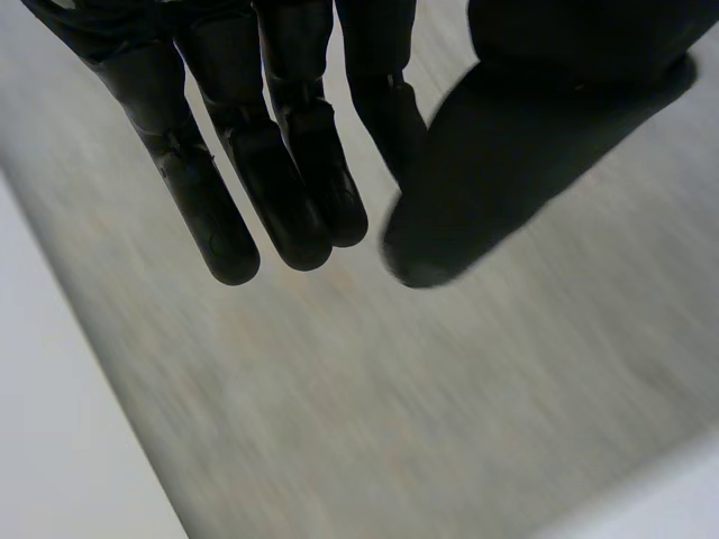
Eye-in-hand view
Q1. What is the distance between the camera and the surface at [580, 221] in centimetres? Leave out the unit.
A1. 56.7

Q2. How far from the camera would you say the surface at [585, 252] is in centimetres? Leave out the unit.
A2. 56.3

Q3. the depth at the surface at [545, 309] in centimetres? Leave out the unit.
A3. 55.8

Q4. What's the distance between the surface at [91, 126] and the surface at [148, 463] in centimetres? Leave out the unit.
A4. 45.5

Q5. What depth does the camera see the surface at [148, 463] at in centimetres? Leave out the unit.
A5. 55.6

Q6. what's the real distance the surface at [115, 458] to the surface at [585, 252]
Use centimetres. Leave out the unit.
A6. 65.4

